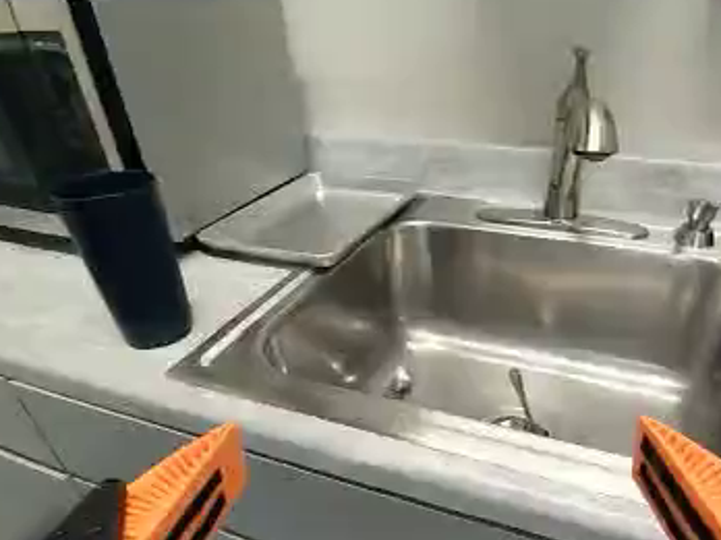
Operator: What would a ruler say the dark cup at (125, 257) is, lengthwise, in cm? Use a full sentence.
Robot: Tip to tip, the dark cup at (125, 257) measures about 18.5 centimeters.
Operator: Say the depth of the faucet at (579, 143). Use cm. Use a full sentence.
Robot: The faucet at (579, 143) appears at a camera distance of 52.1 centimeters.
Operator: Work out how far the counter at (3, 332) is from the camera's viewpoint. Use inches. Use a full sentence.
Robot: The counter at (3, 332) lies at roughly 21.9 inches from the camera.
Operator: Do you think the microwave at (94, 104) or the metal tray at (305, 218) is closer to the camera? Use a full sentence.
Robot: Of the two, the microwave at (94, 104) and the metal tray at (305, 218), the one nearest the camera is the microwave.
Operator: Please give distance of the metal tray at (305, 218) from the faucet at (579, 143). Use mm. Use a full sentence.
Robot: The real-world distance between the metal tray at (305, 218) and the faucet at (579, 143) is approximately 474 millimeters.
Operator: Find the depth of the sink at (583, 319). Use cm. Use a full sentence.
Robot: From the viewpoint of this photo, the sink at (583, 319) is 77.5 centimeters away.
